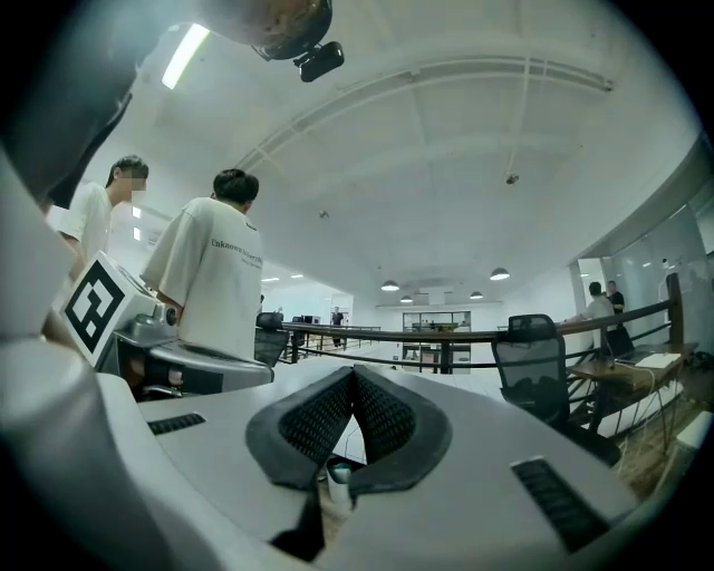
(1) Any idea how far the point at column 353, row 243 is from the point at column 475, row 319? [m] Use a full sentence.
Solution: The point at column 353, row 243 and the point at column 475, row 319 sit about 5.36 m from each other.
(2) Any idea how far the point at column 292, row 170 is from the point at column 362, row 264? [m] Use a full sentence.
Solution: The point at column 292, row 170 and the point at column 362, row 264 sit about 3.85 m from each other.
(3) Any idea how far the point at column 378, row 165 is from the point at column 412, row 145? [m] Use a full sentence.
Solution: The point at column 378, row 165 and the point at column 412, row 145 sit about 0.65 m from each other.
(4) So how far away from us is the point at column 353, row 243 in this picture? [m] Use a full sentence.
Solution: The z-distance from the camera to the point at column 353, row 243 is 4.85 m.
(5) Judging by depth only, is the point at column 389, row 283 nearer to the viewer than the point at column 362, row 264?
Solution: Yes.
